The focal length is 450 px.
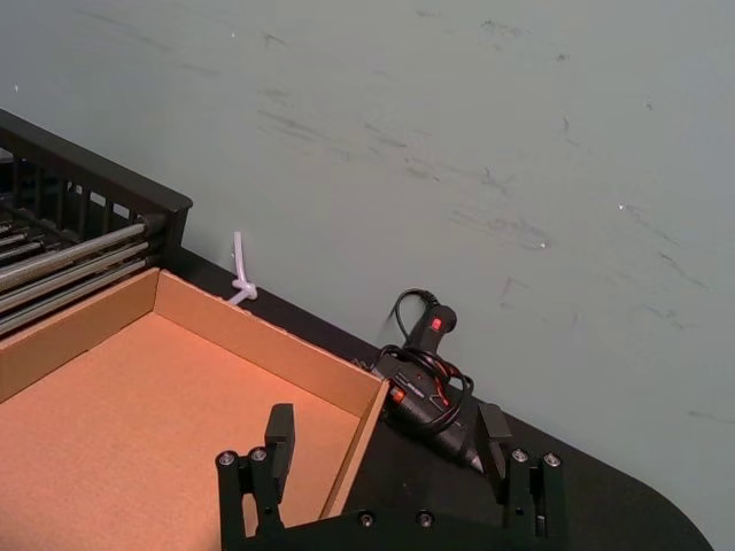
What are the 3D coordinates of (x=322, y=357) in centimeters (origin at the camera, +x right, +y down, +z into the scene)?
(-3.5, 5.5, 33.3)

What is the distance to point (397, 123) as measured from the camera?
36.6 cm

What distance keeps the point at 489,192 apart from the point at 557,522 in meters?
0.270

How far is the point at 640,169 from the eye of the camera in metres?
0.326

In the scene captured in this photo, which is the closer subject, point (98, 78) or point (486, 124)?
point (486, 124)

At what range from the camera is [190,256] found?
45.6 cm

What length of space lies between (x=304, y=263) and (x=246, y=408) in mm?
164

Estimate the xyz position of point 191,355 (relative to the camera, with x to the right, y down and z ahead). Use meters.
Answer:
(-0.133, 0.054, 0.336)

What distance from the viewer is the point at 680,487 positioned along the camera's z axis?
40.1 cm

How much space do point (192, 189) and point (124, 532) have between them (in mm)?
319

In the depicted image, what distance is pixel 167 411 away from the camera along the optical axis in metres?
0.285

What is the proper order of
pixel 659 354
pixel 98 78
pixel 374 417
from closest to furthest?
pixel 374 417, pixel 659 354, pixel 98 78

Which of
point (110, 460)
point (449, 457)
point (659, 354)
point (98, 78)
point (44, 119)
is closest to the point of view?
point (110, 460)

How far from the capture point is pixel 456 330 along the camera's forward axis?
0.411 m

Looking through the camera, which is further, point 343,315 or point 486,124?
point 343,315

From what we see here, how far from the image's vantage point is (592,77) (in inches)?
12.44

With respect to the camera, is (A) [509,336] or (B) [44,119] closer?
(A) [509,336]

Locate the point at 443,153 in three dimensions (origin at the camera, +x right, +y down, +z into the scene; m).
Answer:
(0.059, -0.104, 0.363)

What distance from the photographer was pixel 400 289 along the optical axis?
16.34 inches

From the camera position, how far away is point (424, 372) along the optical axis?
34.9cm

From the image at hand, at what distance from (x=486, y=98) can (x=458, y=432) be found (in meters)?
0.251

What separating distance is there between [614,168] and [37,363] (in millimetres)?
405

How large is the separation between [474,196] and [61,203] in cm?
33.9
